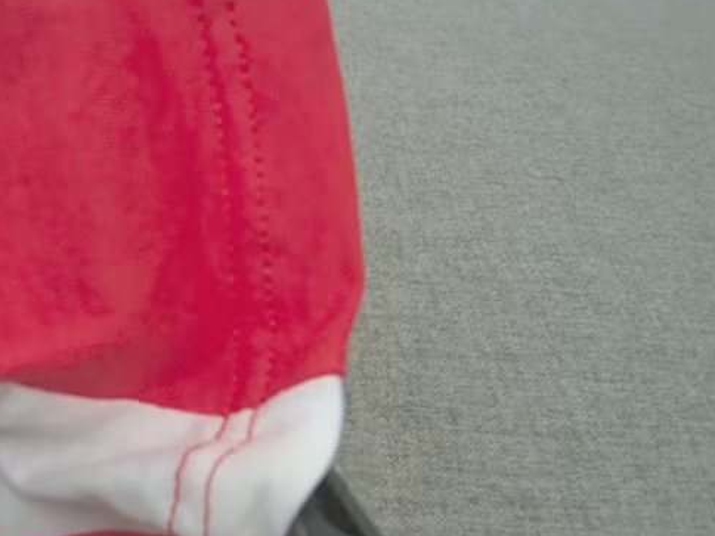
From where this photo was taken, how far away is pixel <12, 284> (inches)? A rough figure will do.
4

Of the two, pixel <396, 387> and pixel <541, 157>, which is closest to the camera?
pixel <396, 387>

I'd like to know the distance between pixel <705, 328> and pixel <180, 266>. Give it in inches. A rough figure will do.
6

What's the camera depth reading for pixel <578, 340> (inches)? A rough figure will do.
7

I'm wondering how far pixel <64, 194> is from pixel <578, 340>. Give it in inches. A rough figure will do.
5

